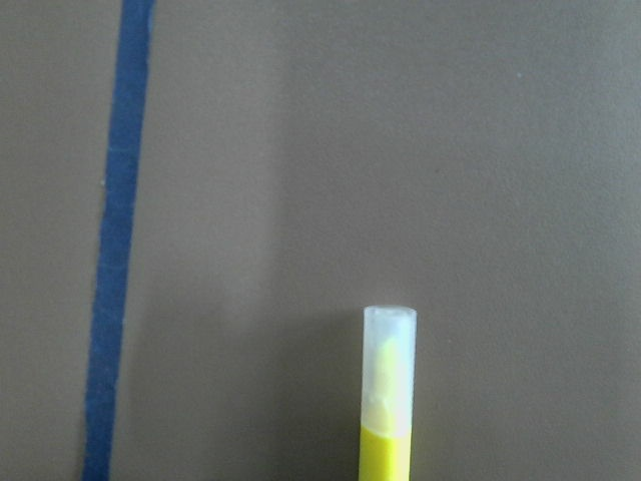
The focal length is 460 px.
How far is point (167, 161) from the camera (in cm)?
14.4
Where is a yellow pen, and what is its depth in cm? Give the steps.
Location: (391, 325)
Endpoints: (362, 392), (412, 394)
Apparent size = √((412 − 362)² + (394 − 392)²) = 50 px
Physical size ≈ 1.6 cm
Depth = focal length × physical size ÷ apparent size = 460 × 1.6 ÷ 50 = 14.7 cm
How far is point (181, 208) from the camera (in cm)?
14.5
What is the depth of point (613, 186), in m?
0.146
